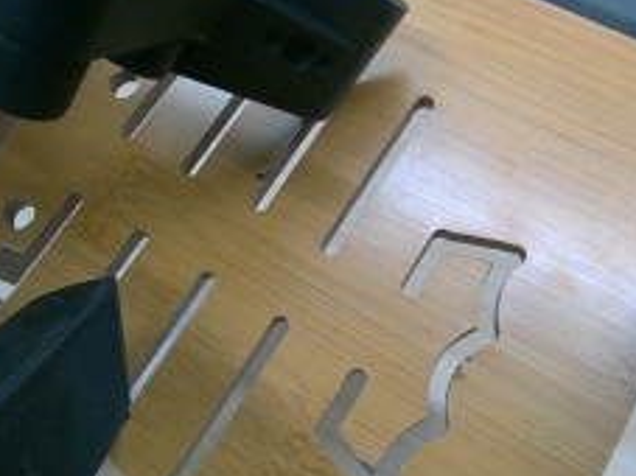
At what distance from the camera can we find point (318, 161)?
0.102 metres

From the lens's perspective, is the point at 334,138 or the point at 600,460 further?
the point at 334,138

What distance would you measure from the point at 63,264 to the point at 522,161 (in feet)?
0.254

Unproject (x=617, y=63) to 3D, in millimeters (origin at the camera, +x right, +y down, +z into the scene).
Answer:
(49, -29, 98)

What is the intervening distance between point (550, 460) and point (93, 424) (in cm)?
6.1

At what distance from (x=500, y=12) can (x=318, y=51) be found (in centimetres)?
3.6

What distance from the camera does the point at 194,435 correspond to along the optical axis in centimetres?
9.1

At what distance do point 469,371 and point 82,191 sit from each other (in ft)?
0.234

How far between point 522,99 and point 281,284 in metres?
0.049

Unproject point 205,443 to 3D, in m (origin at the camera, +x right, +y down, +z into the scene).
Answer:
(-0.017, 0.031, 0.090)

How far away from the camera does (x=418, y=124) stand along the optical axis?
0.101m

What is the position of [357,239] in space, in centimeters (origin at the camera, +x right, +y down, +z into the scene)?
(0.6, 0.0, 9.7)

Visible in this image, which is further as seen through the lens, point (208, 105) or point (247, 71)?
point (208, 105)

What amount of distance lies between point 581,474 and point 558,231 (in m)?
0.035

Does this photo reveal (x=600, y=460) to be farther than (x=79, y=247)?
No

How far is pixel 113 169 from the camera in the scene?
4.24 inches

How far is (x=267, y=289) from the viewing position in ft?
0.317

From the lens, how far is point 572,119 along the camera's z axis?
97 mm

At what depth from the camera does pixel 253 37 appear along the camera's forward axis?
0.083 meters

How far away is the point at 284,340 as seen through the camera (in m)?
0.093

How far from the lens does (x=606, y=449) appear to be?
3.16 inches
